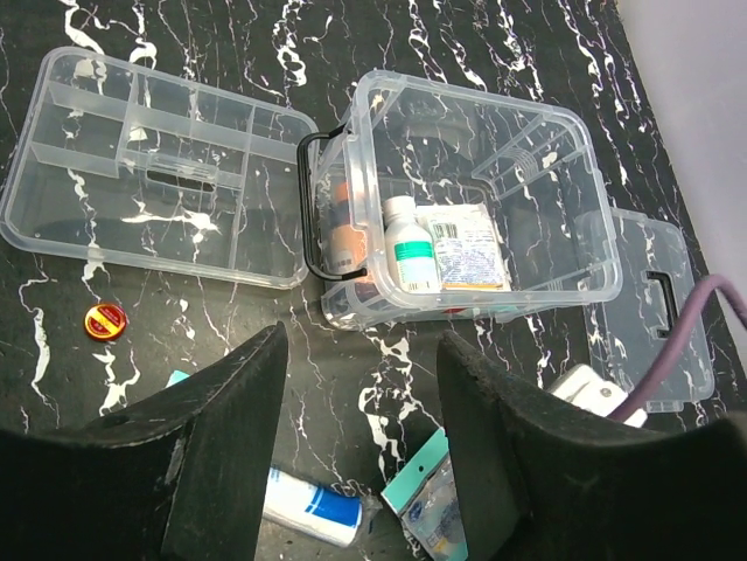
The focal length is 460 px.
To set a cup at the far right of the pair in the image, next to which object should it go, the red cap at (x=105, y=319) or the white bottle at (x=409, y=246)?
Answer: The white bottle
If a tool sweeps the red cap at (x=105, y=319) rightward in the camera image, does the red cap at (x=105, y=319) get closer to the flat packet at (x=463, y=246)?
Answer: Yes
